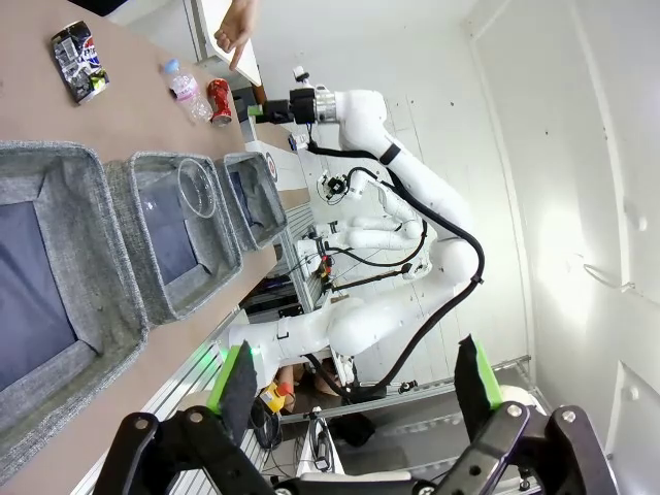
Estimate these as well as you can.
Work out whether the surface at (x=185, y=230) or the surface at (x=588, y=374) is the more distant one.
the surface at (x=588, y=374)
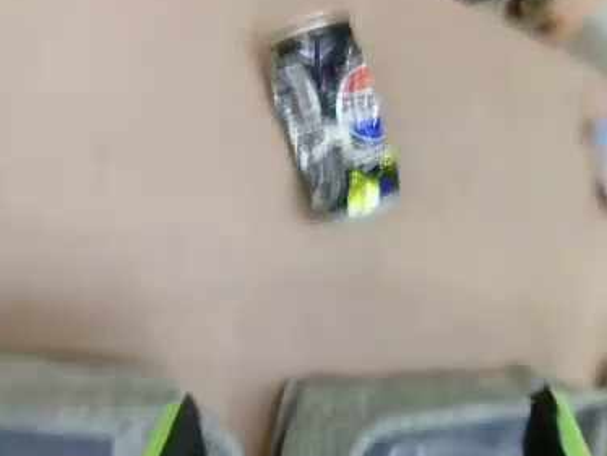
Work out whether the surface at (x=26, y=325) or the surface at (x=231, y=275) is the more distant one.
the surface at (x=231, y=275)
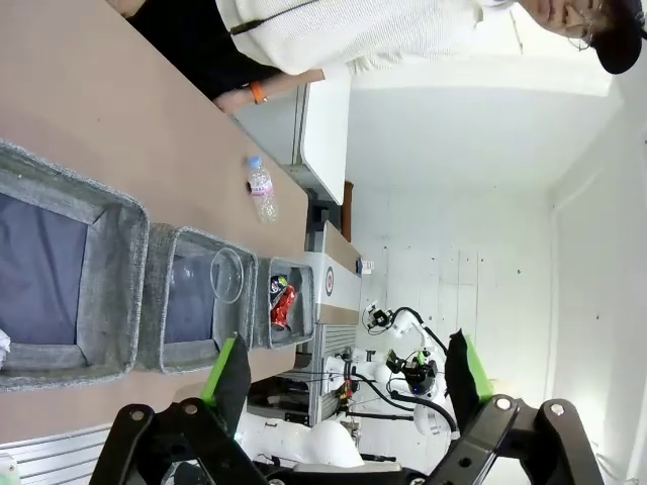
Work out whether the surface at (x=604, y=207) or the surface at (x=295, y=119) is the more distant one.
the surface at (x=604, y=207)
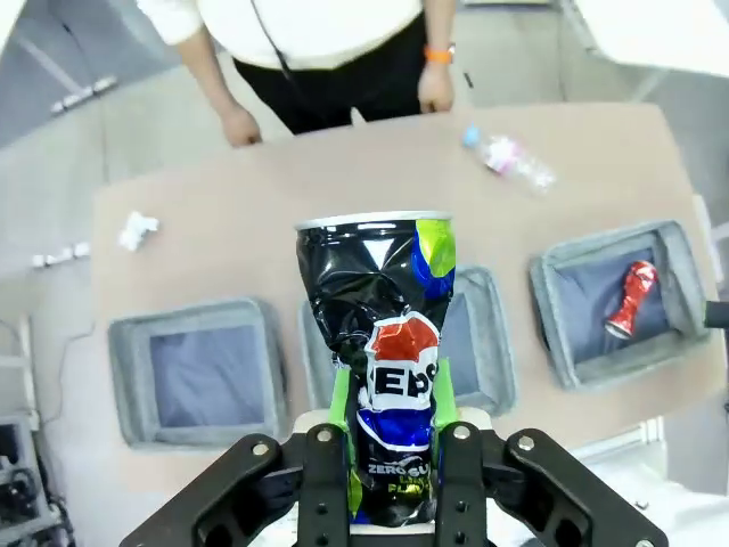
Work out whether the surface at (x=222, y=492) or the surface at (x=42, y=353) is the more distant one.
the surface at (x=42, y=353)
